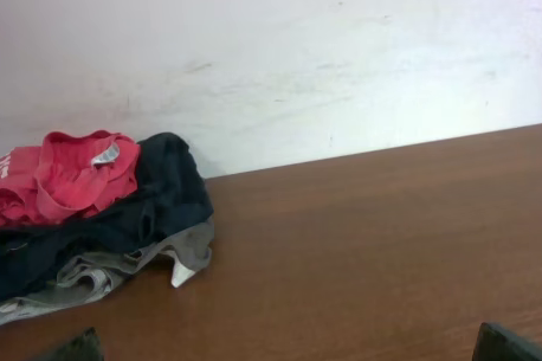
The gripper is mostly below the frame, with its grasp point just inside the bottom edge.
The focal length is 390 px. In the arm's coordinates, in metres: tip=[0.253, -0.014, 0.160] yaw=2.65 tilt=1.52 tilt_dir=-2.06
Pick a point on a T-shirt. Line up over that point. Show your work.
T-shirt: at (42, 184)
Spot straight below the gripper: below the picture
Gap right in the picture ~ -0.270 m
Gap up in the picture ~ 0.297 m
Picture right, in the arm's axes = (cos(yaw), sin(yaw)) = (cos(2.65), sin(2.65)) = (-0.882, 0.472)
Picture up, in the arm's axes = (-sin(yaw), cos(yaw)) = (-0.472, -0.882)
Move = gap right * picture right + gap up * picture up = -0.270 * (-0.882, 0.472) + 0.297 * (-0.472, -0.882) = (0.098, -0.389) m
Target = tip + move = (0.253, -0.014) + (0.098, -0.389) = (0.351, -0.403) m
Length of the move = sqrt(0.098**2 + (-0.389)**2) = 0.401 m
Lined up before moving (within 0.02 m)? 0.401 >= 0.02, so no
